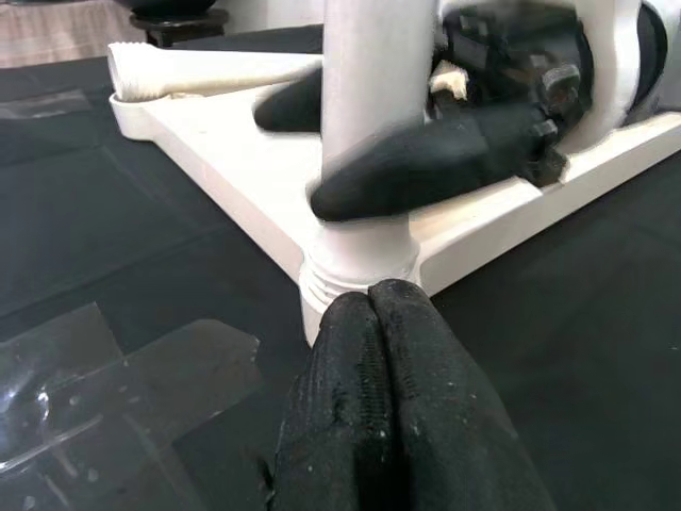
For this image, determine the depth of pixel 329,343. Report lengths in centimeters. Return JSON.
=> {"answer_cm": 7.2}
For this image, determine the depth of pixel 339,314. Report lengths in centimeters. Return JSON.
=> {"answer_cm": 8.5}
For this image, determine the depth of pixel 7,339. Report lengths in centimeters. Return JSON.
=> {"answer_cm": 19.0}
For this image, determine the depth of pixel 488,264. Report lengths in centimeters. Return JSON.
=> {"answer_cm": 23.5}
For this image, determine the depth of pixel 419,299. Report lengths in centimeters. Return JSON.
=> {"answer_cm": 9.3}
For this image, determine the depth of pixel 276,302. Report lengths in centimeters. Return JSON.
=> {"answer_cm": 21.0}
